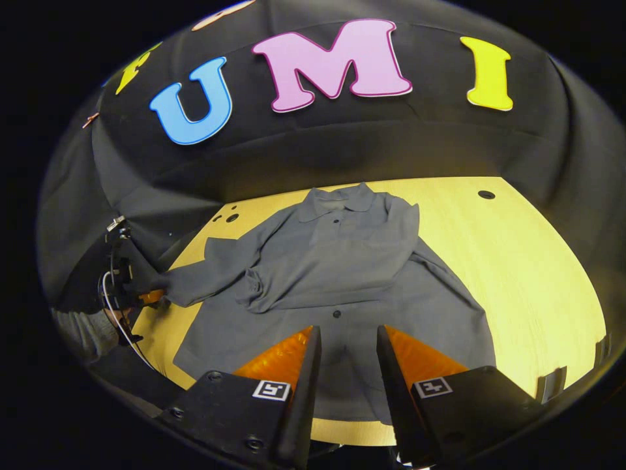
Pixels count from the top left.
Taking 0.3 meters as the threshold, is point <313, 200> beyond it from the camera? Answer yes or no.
yes
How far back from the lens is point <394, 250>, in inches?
~13.6 inches
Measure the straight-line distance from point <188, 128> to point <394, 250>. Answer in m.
~0.684 meters
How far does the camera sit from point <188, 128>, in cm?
~48.1 centimeters
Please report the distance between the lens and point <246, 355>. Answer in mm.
~279 millimeters
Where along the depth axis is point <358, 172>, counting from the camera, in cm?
~61.8 centimeters
